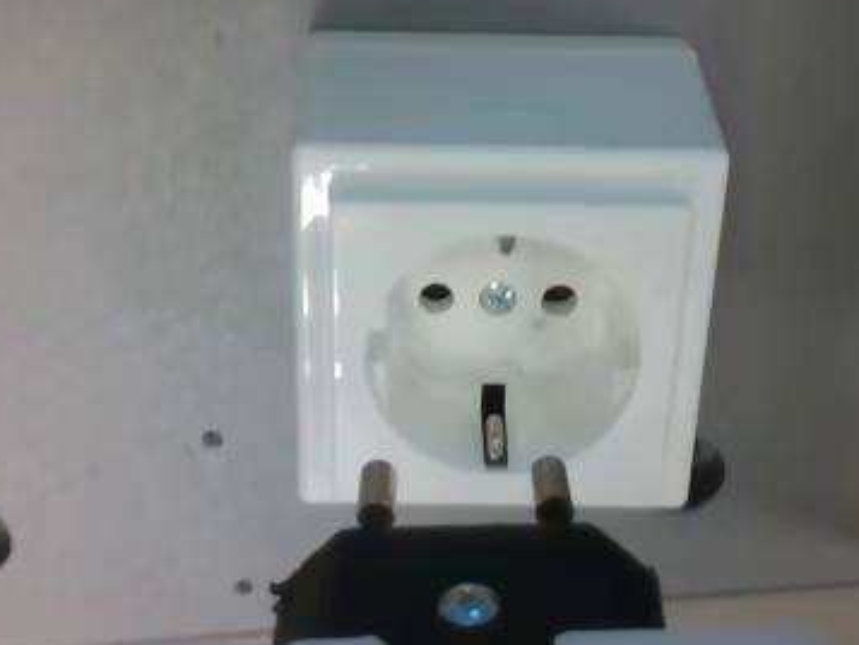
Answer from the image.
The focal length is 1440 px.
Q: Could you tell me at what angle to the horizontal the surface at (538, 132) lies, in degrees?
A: 86
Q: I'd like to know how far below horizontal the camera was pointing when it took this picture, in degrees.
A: 61
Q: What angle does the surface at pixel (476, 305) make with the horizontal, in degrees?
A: 8
